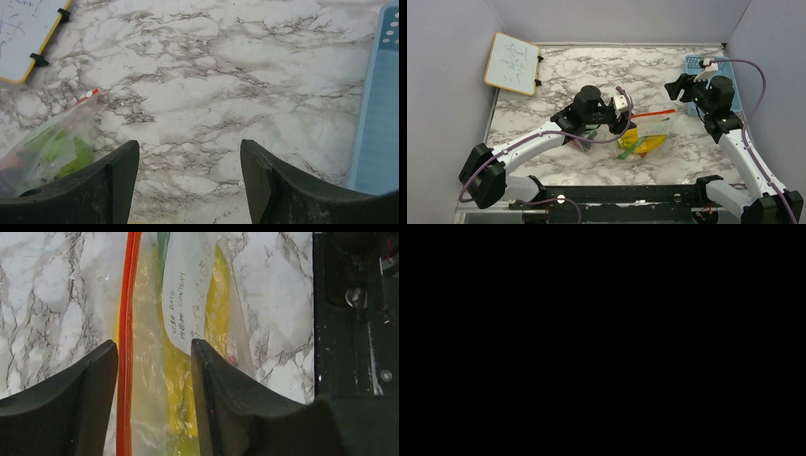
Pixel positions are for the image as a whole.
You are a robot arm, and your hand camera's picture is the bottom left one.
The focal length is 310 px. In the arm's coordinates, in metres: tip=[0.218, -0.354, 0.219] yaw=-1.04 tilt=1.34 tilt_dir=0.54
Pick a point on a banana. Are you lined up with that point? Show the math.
Banana: pixel (216, 300)
Spot straight below the gripper: (162, 409)
Offset right in the picture ≈ 0.046 m
Offset up in the picture ≈ 0.066 m
Picture right, in the arm's axes = (cos(yaw), sin(yaw)) = (cos(-1.04), sin(-1.04)) = (0.506, -0.862)
Picture up, in the arm's axes = (-sin(yaw), cos(yaw)) = (0.862, 0.506)
Move = offset right × picture right + offset up × picture up = 0.046 × (0.506, -0.862) + 0.066 × (0.862, 0.506) = (0.080, -0.006) m
Goal = tip + move = (0.218, -0.354) + (0.080, -0.006) = (0.298, -0.360) m
Length of the move = √(0.080² + (-0.006)²) = 0.080 m
Lined up (within 0.02 m)? 0.080 ≥ 0.02, so no
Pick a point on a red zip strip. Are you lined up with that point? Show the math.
Red zip strip: pixel (130, 281)
Spot straight below the gripper: (162, 409)
Offset right in the picture ≈ -0.013 m
Offset up in the picture ≈ 0.034 m
Picture right, in the arm's axes = (cos(yaw), sin(yaw)) = (cos(-1.04), sin(-1.04)) = (0.506, -0.862)
Picture up, in the arm's axes = (-sin(yaw), cos(yaw)) = (0.862, 0.506)
Move = offset right × picture right + offset up × picture up = -0.013 × (0.506, -0.862) + 0.034 × (0.862, 0.506) = (0.023, 0.028) m
Goal = tip + move = (0.218, -0.354) + (0.023, 0.028) = (0.241, -0.326) m
Length of the move = √(0.023² + 0.028²) = 0.036 m
Lined up (within 0.02 m)? 0.036 ≥ 0.02, so no
